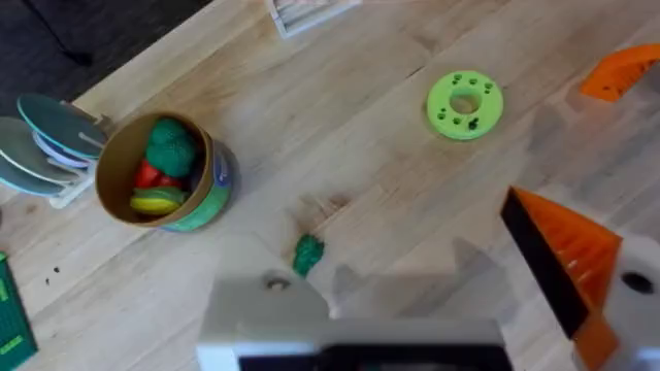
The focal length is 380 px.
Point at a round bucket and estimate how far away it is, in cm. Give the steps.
Location: (122, 155)
Edge pixels: (99, 161), (230, 180)
Size in pixels = sqrt((230 - 99)^2 + (180 - 161)^2) = 132 px
Physical size ≈ 14.9 cm
Depth = focal length * physical size / size in pixels = 380 * 14.9 / 132 = 42.9 cm
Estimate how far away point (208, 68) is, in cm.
56.9
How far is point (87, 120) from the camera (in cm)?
52.4
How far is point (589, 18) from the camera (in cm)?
48.2
